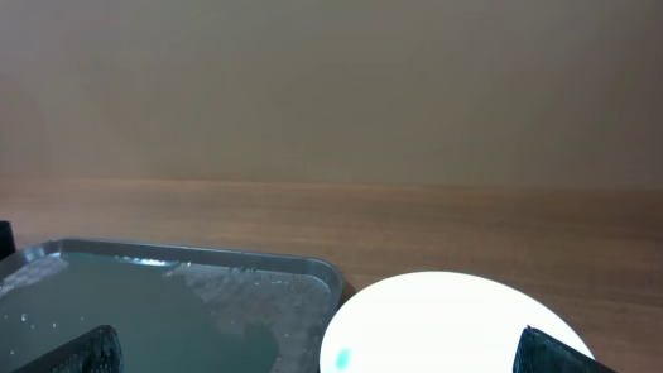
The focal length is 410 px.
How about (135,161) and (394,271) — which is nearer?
(394,271)

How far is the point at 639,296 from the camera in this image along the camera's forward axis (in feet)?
1.227

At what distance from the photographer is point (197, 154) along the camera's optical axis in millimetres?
673

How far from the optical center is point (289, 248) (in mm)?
484

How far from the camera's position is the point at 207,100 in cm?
62.9

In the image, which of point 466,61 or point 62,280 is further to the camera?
point 466,61

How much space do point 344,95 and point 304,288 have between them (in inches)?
11.71

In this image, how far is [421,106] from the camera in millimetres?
576

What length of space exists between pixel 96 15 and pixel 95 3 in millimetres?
17

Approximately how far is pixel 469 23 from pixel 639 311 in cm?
36.5

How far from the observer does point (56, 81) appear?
2.172 feet

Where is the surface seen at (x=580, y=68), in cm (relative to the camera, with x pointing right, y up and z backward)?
(31.1, 14.7, -52.2)

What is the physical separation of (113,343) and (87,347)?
12mm

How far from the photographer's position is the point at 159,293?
0.410 m

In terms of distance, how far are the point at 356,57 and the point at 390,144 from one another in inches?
5.25

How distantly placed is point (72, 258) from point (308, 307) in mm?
311

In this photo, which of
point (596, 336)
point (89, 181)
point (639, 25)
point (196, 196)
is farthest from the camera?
point (89, 181)

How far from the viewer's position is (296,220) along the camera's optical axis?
54.7cm

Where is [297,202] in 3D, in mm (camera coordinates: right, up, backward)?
(-50, -24, -596)

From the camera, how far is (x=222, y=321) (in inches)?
14.50

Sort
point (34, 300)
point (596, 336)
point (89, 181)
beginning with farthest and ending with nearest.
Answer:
point (89, 181) → point (34, 300) → point (596, 336)

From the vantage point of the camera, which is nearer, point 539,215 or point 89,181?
point 539,215

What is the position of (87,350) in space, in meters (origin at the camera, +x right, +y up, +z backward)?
(-0.049, -0.033, -0.079)
